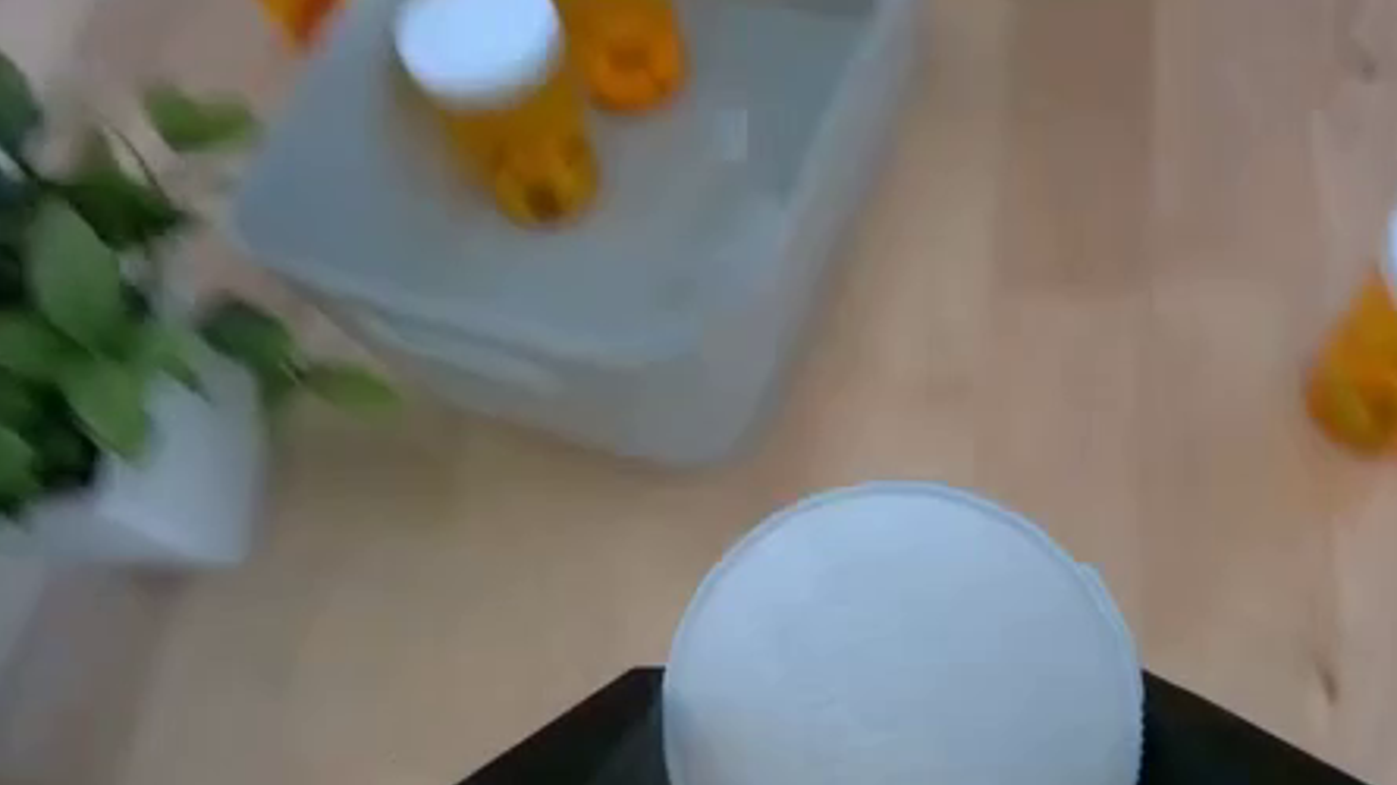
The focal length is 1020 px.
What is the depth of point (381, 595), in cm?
28.4
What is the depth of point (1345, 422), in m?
0.25
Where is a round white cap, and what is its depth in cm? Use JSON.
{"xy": [478, 17], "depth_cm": 26.1}
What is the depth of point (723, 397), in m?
0.25
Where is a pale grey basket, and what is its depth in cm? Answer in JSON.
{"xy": [717, 208], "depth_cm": 32.3}
